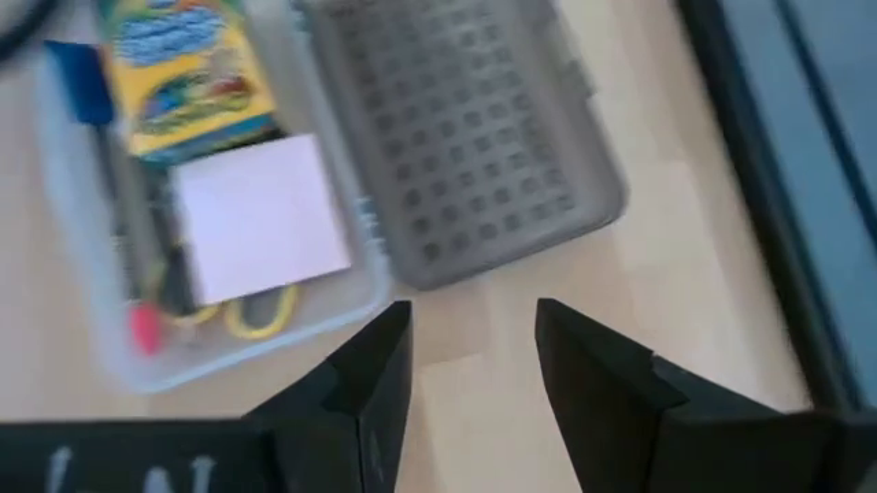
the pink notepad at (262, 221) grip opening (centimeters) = 8.4
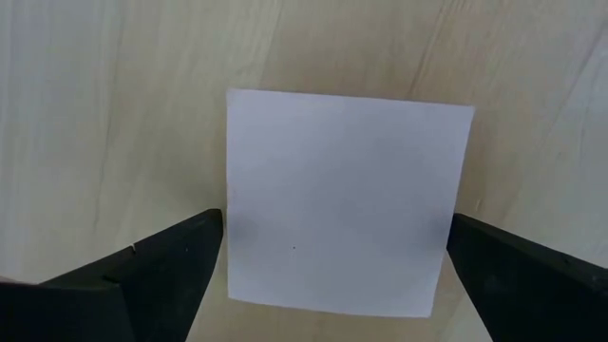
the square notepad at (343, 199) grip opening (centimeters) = 7.7
